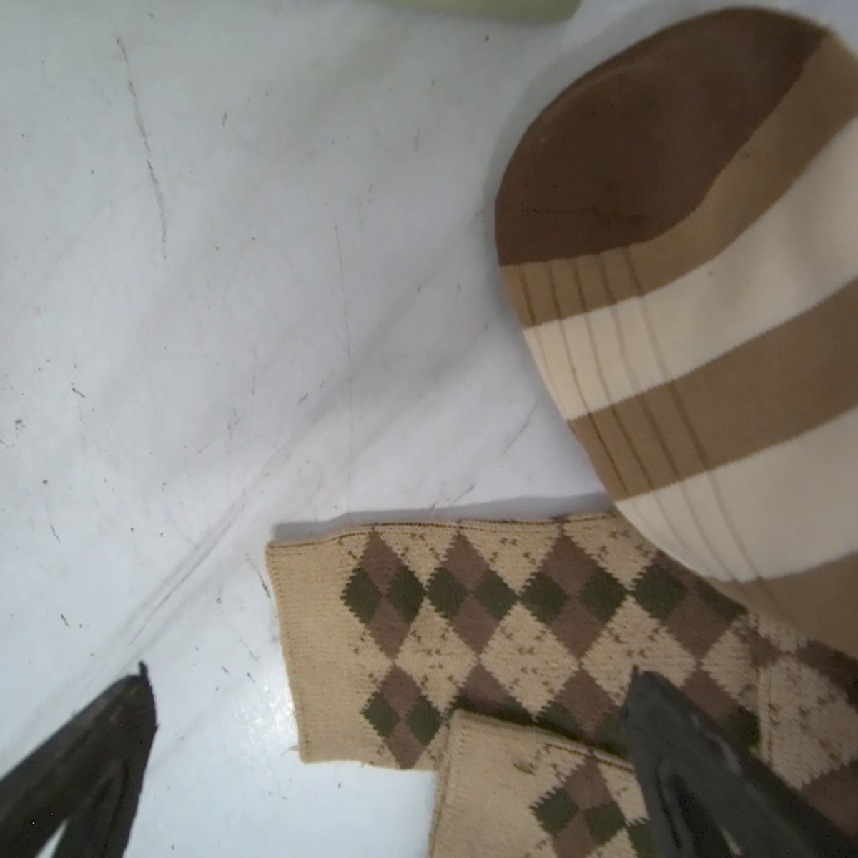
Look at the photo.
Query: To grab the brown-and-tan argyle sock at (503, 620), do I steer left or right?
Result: The brown-and-tan argyle sock at (503, 620)? right.
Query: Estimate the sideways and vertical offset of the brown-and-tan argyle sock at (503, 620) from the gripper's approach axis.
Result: Move 3.4 cm to the right and 2.4 cm down.
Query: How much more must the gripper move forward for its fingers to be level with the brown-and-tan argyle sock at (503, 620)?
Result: Looks like 4.2 cm.
